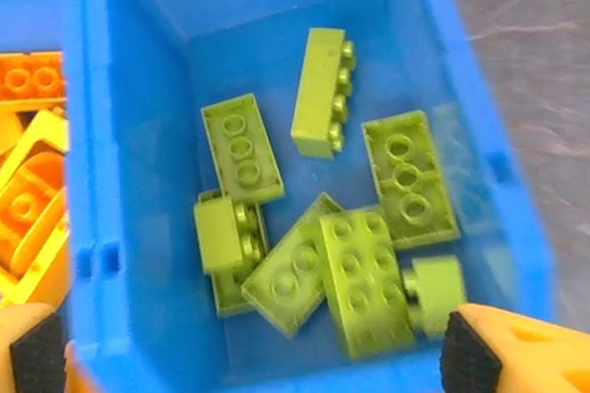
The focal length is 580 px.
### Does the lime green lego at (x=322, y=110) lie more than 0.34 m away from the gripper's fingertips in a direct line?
no

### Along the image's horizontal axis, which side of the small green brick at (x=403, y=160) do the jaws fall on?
left

